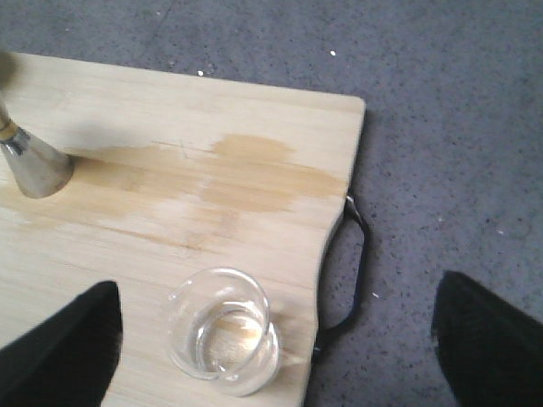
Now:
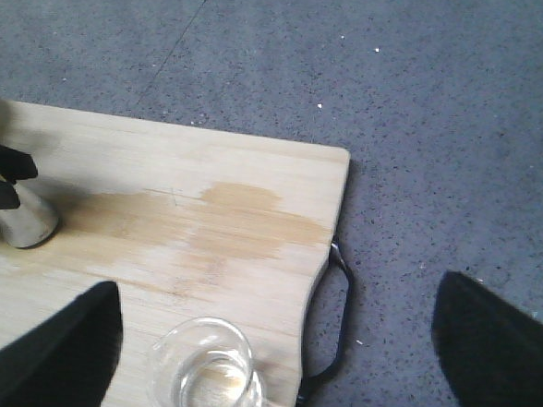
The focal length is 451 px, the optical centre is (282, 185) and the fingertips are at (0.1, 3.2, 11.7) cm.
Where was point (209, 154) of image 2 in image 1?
[218, 105]
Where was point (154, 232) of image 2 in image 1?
[165, 185]
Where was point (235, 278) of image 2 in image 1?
[248, 231]
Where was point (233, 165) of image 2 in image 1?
[243, 116]
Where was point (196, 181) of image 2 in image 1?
[206, 133]
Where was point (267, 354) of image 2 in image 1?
[282, 306]
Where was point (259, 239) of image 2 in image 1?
[273, 192]
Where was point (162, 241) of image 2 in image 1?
[173, 194]
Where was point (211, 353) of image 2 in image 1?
[226, 304]
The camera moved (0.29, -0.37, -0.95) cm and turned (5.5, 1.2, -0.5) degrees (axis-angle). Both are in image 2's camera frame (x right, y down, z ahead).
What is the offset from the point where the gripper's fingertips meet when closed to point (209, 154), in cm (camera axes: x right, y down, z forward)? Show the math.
Same point in image 1: (218, 105)
Lens distortion: small
Without the rotation = (218, 105) rotated by (-5.5, -1.2, 0.5) degrees = (210, 148)
Shift in y = 148 − 154 = -6 px, too small to triangulate
Estimated depth ≈ 36.9 cm
Right of the camera = (x − centre x) × depth / focal length = (209 − 282) × 36.9 / 451 = -6.0 cm
Down from the camera = (y − centre y) × depth / focal length = (154 − 185) × 36.9 / 451 = -2.5 cm
Offset = (right, down, depth) − fingertips = (-6.0, -2.5, 36.9) − (0.1, 3.2, 11.7) = (-6.1, -5.7, 25.2) cm
Is that point where the fingertips would close? no
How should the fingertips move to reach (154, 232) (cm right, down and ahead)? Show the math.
Same point in image 1: (165, 185)
Lens distortion: small
Without the rotation = (165, 185) rotated by (-5.5, -1.2, 0.5) degrees = (154, 227)
Shift in y = 227 − 232 = -5 px, too small to triangulate
Estimated depth ≈ 32.6 cm
Right of the camera = (x − centre x) × depth / focal length = (154 − 282) × 32.6 / 451 = -9.3 cm
Down from the camera = (y − centre y) × depth / focal length = (232 − 185) × 32.6 / 451 = 3.4 cm
Offset = (right, down, depth) − fingertips = (-9.3, 3.4, 32.6) − (0.1, 3.2, 11.7) = (-9.4, 0.2, 20.9) cm
Is that point where the fingertips would close? no
